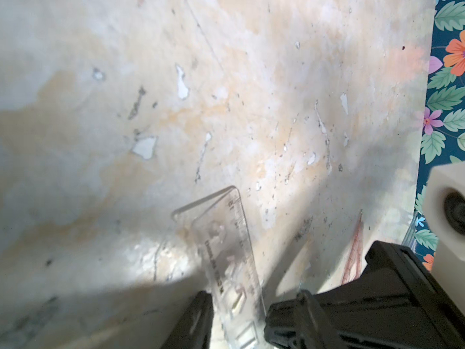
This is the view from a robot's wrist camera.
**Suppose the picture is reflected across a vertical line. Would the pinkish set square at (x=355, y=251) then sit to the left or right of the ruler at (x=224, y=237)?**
left

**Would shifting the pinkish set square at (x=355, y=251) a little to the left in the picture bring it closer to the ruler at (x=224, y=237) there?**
yes

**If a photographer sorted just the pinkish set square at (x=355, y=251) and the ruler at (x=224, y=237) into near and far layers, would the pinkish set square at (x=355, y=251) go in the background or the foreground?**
the background

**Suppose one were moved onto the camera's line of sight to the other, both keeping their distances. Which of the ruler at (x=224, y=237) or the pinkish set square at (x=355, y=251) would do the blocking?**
the ruler

